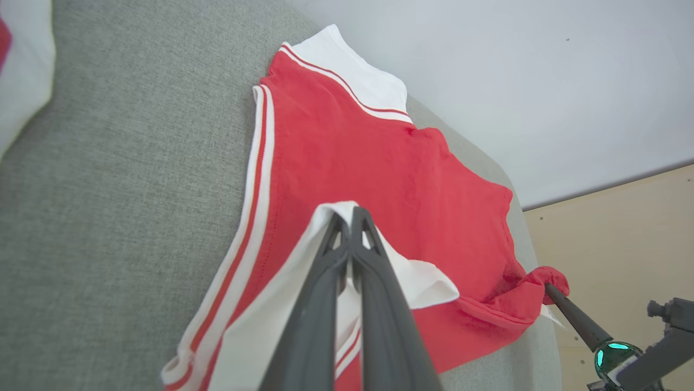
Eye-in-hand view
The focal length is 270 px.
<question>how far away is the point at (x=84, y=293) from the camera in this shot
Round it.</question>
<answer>The camera is 0.09 metres from the point at (x=84, y=293).</answer>
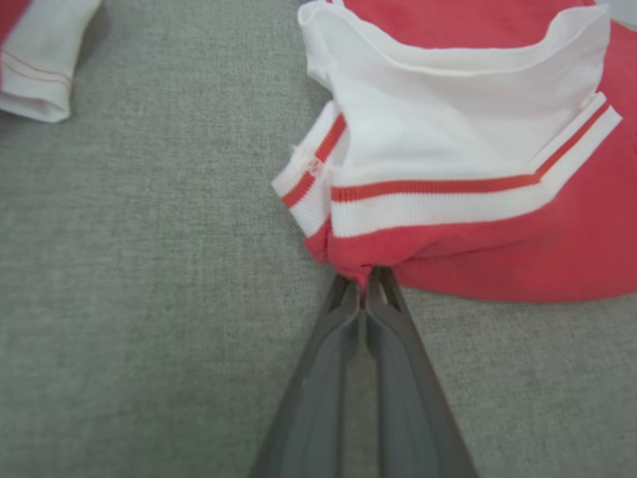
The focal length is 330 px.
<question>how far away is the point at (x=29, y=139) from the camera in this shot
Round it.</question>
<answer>The camera is 0.10 metres from the point at (x=29, y=139).</answer>
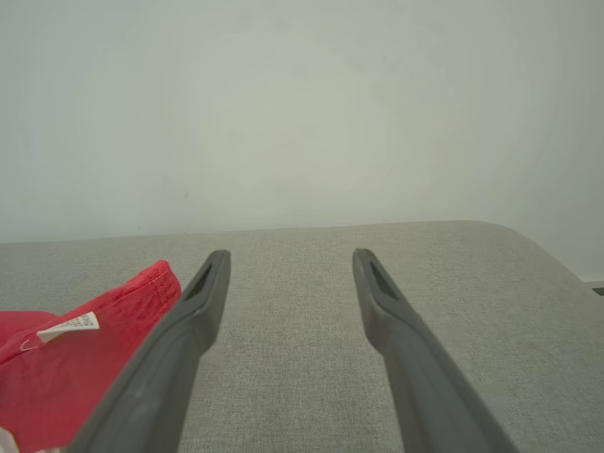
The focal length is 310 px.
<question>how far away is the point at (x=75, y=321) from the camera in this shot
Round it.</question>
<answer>The camera is 0.16 metres from the point at (x=75, y=321).</answer>
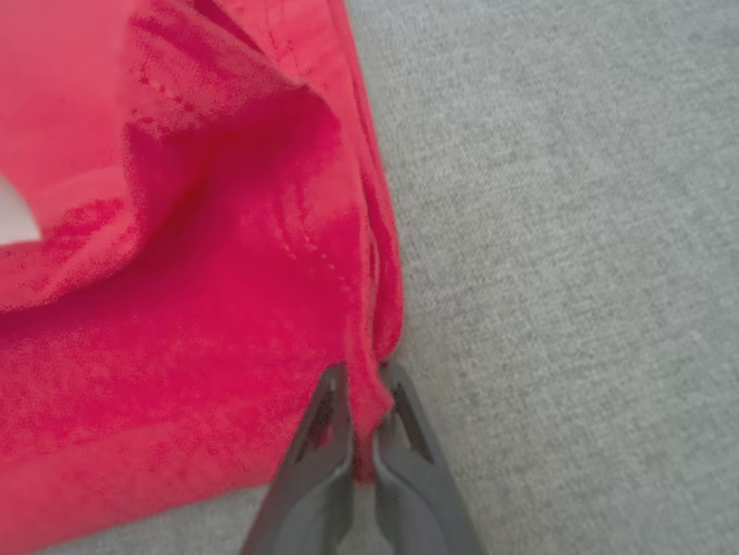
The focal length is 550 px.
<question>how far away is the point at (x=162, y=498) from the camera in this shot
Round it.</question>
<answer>The camera is 0.10 metres from the point at (x=162, y=498).</answer>
